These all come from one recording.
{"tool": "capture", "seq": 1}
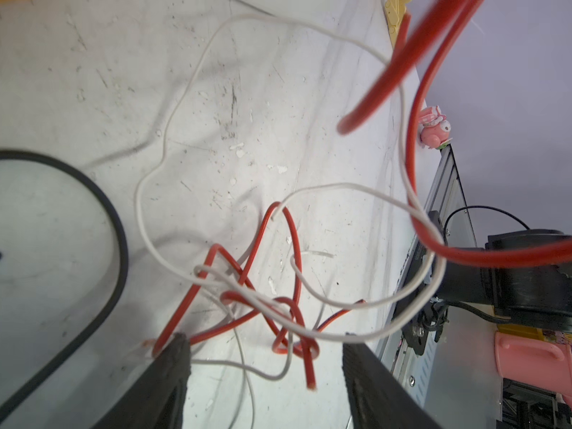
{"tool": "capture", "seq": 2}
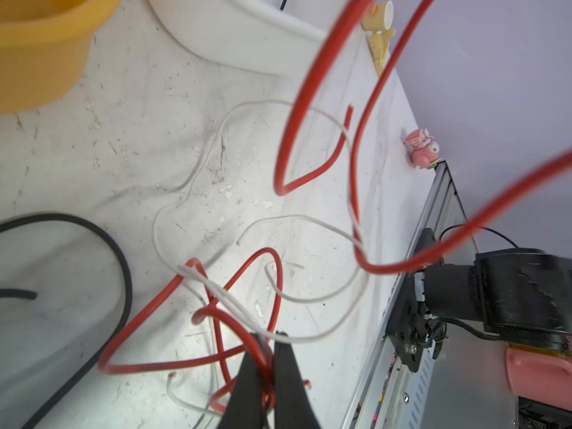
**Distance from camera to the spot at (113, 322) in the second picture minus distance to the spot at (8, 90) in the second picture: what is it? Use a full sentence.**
From the viewpoint, the spot at (113, 322) in the second picture is farther than the spot at (8, 90) in the second picture by approximately 0.036 m.

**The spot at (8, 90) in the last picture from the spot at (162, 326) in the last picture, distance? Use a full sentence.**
The estimated distance from the spot at (162, 326) in the last picture to the spot at (8, 90) in the last picture is 0.116 m.

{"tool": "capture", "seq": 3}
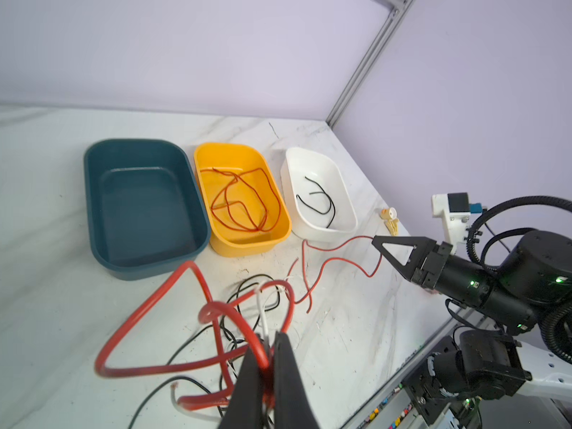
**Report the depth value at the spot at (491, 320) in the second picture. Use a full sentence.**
The range from the camera to the spot at (491, 320) in the second picture is 0.270 m.

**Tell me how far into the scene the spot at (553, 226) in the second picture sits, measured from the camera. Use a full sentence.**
The spot at (553, 226) in the second picture lies at roughly 0.523 m from the camera.

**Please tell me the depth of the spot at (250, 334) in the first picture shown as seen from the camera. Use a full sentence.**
As far as I can tell, the spot at (250, 334) in the first picture shown is 0.140 m from the camera.

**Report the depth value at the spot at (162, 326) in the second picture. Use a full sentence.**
From the lens, the spot at (162, 326) in the second picture is about 0.131 m away.

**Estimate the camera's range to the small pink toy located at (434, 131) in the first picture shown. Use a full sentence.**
The distance between the lens and the small pink toy located at (434, 131) in the first picture shown is 0.377 m.

